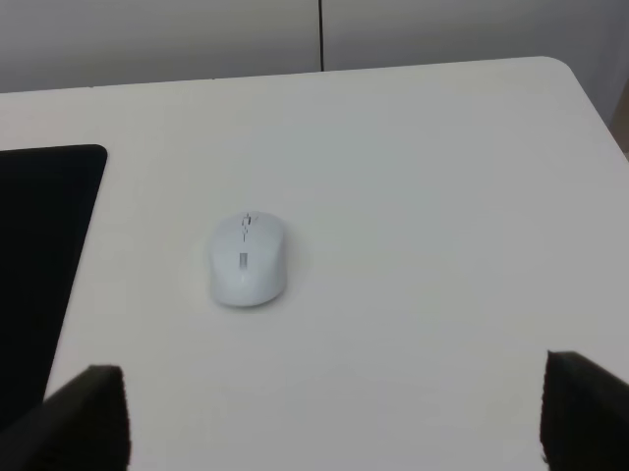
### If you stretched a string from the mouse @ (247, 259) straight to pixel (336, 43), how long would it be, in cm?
38.5

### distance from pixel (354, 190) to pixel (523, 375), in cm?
21.7

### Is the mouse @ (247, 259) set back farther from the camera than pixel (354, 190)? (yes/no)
no

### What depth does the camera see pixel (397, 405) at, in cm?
40.6

